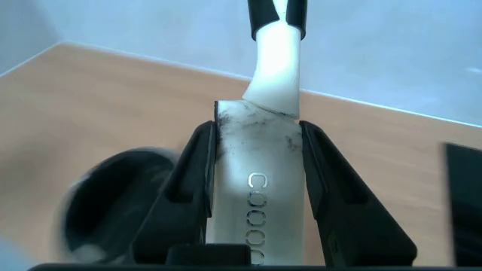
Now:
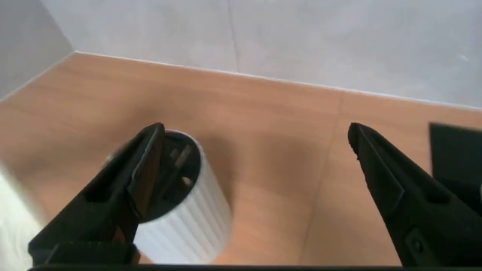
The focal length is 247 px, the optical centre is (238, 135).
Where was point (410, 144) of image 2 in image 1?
[421, 164]
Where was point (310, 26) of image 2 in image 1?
[321, 31]
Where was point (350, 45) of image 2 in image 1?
[363, 54]
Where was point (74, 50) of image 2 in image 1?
[61, 40]
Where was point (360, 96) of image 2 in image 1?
[368, 109]
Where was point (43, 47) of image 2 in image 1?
[24, 35]
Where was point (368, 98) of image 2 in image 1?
[377, 111]
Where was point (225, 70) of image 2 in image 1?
[224, 71]
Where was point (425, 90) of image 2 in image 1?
[439, 107]
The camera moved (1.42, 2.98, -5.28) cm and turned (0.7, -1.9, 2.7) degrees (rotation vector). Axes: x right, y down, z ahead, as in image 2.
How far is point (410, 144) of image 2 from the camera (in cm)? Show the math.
In image 1: (421, 164)
Lens distortion: small
With the camera's turn undone = (421, 164) rotated by (-0.7, 1.9, -2.7) degrees = (436, 159)
Disparity in x = 436 - 410 = 26 px
Pixels from centre = 436 - 238 = 198 px
Depth = (focal length · move right - pixels from centre · move ahead) / disparity = (247 · 1.42 - 198 · (-5.28)) / 26 = (350.74 - (-1045.44)) / 26 = 1396.18 / 26 = 53.7 cm
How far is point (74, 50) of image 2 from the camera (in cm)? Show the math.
In image 1: (61, 40)
Lens distortion: small
With the camera's turn undone = (61, 40) rotated by (-0.7, 1.9, -2.7) degrees = (70, 54)
Disparity in x = 70 - 74 = -4 px, too small to triangulate
Depth ≈ 105.7 cm
